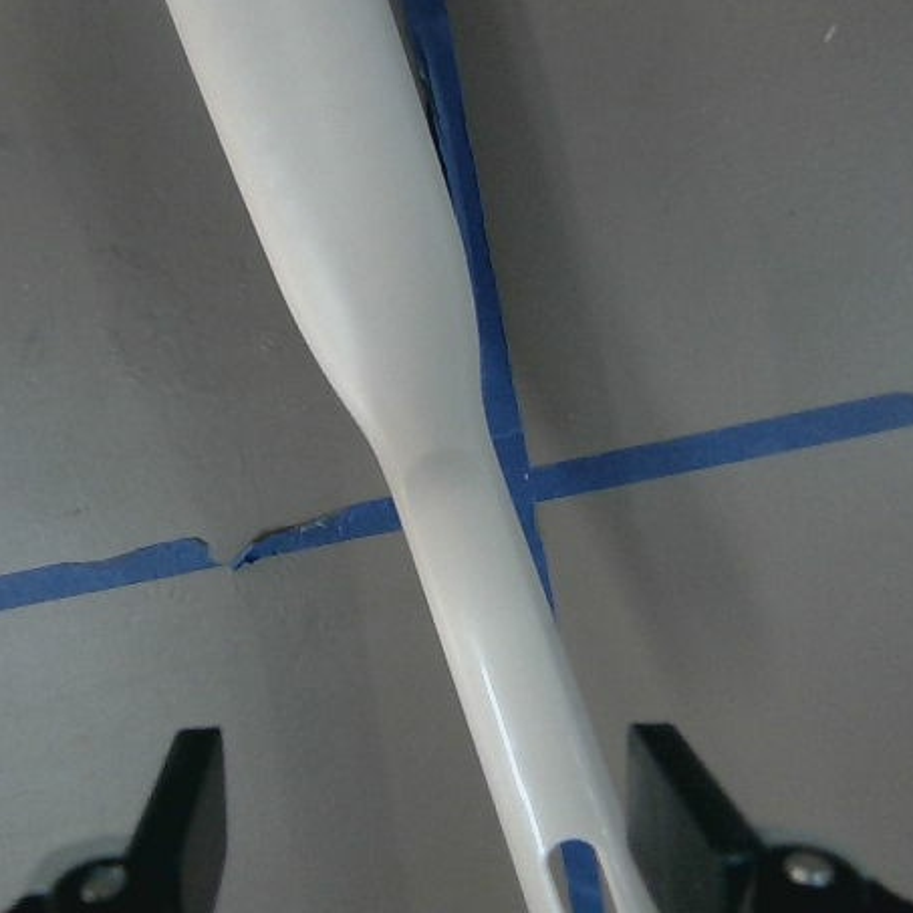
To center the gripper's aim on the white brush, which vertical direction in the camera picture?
up

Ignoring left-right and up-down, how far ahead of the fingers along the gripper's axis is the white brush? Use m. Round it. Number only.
0.02

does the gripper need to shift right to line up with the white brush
No

